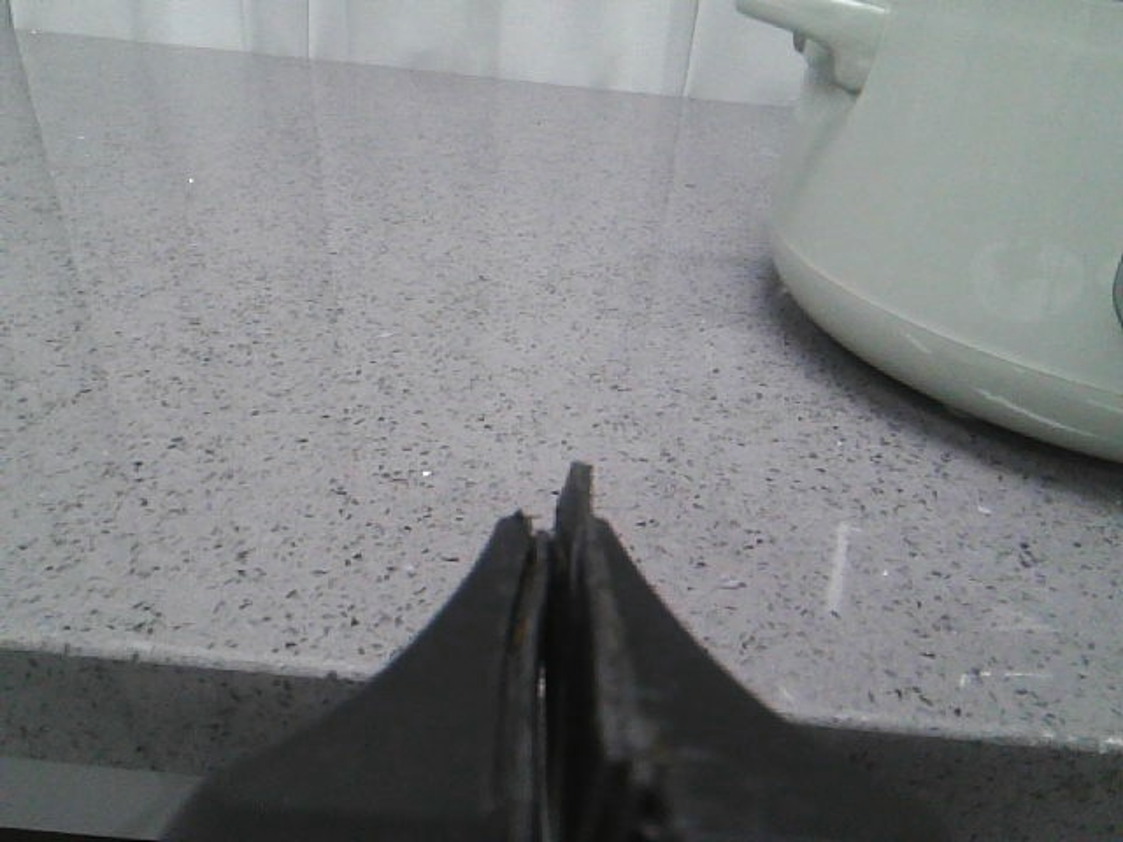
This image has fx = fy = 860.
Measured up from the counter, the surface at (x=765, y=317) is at 0.000 metres.
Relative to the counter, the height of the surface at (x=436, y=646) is 0.080 metres.
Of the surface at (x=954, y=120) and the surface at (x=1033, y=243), the surface at (x=1033, y=243) is lower.
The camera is 0.144 metres above the counter.
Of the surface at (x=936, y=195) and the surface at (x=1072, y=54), the surface at (x=936, y=195) is lower.
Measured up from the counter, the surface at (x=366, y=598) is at 0.000 metres.
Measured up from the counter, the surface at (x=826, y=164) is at 0.071 metres.
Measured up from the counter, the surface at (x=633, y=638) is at 0.081 metres.
